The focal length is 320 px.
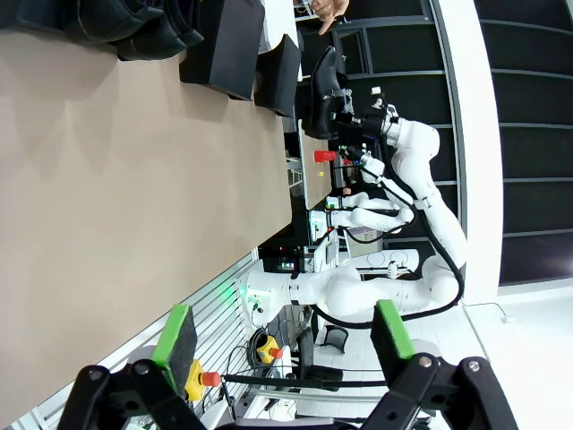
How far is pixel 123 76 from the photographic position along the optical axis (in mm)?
403

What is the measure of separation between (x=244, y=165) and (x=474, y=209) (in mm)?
3437

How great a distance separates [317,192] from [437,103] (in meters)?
2.302

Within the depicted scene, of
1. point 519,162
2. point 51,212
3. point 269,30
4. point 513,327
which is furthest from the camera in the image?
point 519,162

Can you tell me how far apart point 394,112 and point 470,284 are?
349.8 centimetres

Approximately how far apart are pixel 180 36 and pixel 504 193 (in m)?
4.054

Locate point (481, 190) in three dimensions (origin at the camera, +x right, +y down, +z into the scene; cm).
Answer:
(227.7, -34.5, 331.1)

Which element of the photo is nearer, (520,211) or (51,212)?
(51,212)

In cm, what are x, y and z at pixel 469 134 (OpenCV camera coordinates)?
(209.9, -97.3, 322.1)

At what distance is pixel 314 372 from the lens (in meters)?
2.558

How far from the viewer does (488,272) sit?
3.454 m

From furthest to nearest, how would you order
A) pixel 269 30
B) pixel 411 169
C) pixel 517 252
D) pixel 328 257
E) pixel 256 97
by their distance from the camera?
pixel 517 252 > pixel 328 257 > pixel 269 30 > pixel 256 97 > pixel 411 169

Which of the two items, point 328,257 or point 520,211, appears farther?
point 520,211

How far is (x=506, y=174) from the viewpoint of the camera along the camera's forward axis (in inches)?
126.62

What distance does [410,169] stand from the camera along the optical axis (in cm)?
83.6

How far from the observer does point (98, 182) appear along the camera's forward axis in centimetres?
36.7

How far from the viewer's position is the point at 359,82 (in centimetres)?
369.6

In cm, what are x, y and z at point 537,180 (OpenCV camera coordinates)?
(305.4, -47.8, 308.6)

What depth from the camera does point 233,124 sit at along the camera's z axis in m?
0.786

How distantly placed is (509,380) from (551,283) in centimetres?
187.9

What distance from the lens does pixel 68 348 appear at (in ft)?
0.962

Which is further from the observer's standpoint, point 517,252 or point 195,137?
point 517,252

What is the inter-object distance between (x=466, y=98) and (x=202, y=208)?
362.0cm
